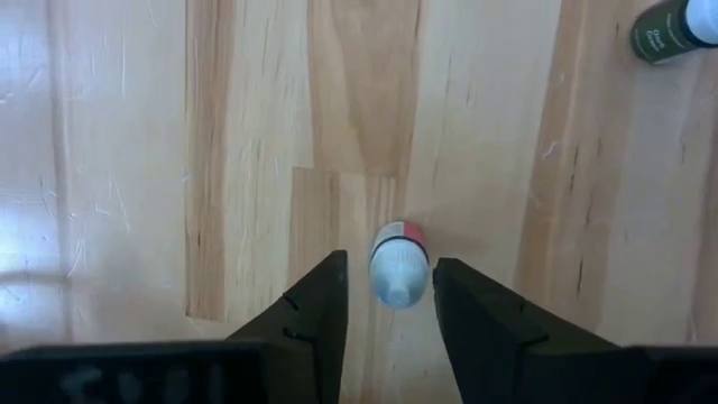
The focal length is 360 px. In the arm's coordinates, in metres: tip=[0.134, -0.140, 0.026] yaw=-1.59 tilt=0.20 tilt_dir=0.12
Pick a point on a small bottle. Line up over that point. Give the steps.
Small bottle: at (399, 259)
Where the gripper would land: (395, 269)
Error right in the picture ~ 0.001 m
Error up in the picture ~ 0.003 m
Picture right, in the arm's axes = (cos(yaw), sin(yaw)) = (cos(-1.59), sin(-1.59)) = (-0.019, -1.000)
Picture up, in the arm's axes = (-sin(yaw), cos(yaw)) = (1.000, -0.019)
Move = error right * picture right + error up * picture up = 0.001 * (-0.019, -1.000) + 0.003 * (1.000, -0.019) = (0.003, -0.001) m
Goal = tip + move = (0.134, -0.140) + (0.003, -0.001) = (0.137, -0.141) m
Distance to move = sqrt(0.003**2 + (-0.001)**2) = 0.003 m
Lined up already (within 0.02 m)? 0.003 < 0.02, so yes
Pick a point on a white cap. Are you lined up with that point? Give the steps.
White cap: at (699, 20)
Where the gripper would land: (395, 269)
Error right in the picture ~ 0.079 m
Error up in the picture ~ 0.069 m
Picture right, in the arm's axes = (cos(yaw), sin(yaw)) = (cos(-1.59), sin(-1.59)) = (-0.019, -1.000)
Picture up, in the arm's axes = (-sin(yaw), cos(yaw)) = (1.000, -0.019)
Move = error right * picture right + error up * picture up = 0.079 * (-0.019, -1.000) + 0.069 * (1.000, -0.019) = (0.067, -0.080) m
Goal = tip + move = (0.134, -0.140) + (0.067, -0.080) = (0.201, -0.220) m
Distance to move = sqrt(0.067**2 + (-0.080)**2) = 0.104 m
Lined up (within 0.02 m)? 0.104 >= 0.02, so no
